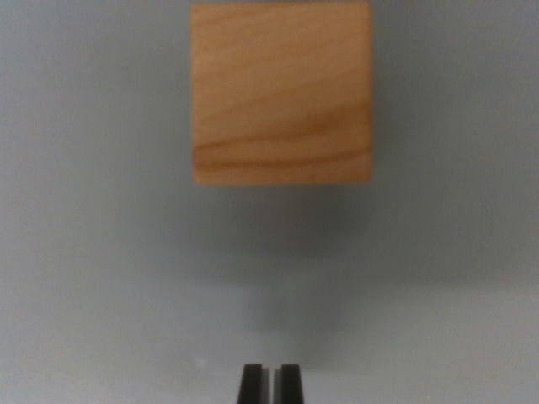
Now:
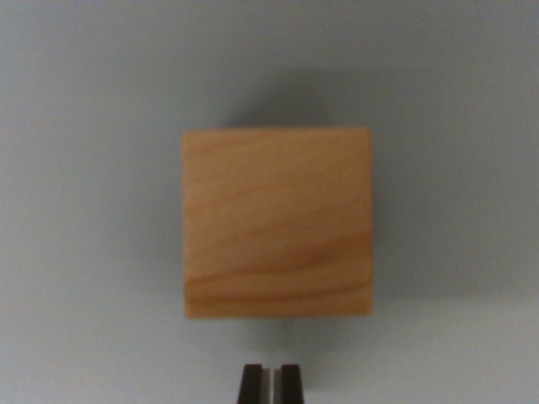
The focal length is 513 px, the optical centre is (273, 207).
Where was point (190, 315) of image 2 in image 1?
[198, 179]
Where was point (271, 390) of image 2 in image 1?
on the gripper
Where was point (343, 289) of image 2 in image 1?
[342, 156]
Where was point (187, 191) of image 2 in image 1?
[195, 60]
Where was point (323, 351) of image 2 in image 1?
[323, 250]
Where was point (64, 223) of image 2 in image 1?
[76, 124]
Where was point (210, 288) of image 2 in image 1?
[217, 154]
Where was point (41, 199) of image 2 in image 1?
[54, 100]
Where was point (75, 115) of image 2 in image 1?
[87, 20]
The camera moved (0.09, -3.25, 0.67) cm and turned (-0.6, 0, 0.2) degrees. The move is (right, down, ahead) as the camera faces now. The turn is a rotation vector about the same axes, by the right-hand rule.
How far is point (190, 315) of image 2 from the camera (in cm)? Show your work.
Match in image 1: (198, 179)
Lens distortion: small
Without the rotation = (198, 179) rotated by (0.6, 0, -0.2) degrees = (198, 174)
Parallax in y = 174 - 315 = -141 px
Pixels from centre = 174 - 207 = -33 px
Depth = (focal length × move down - pixels from centre × move ahead) / parallax = (513 × (-3.25) - (-33) × 0.67) / (-141) = (-1667.25 - (-22.11)) / (-141) = -1645.14 / (-141) = 11.7 cm
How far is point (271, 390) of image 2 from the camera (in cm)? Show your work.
Match in image 1: it moves with the camera, so can't triangulate
Depth by eye ≈ 13.6 cm
